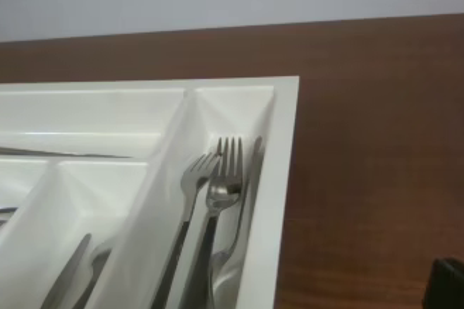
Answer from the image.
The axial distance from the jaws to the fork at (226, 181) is 0.227 meters.
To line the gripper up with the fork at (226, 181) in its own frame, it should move 0.017 meters right and 0.124 meters down.
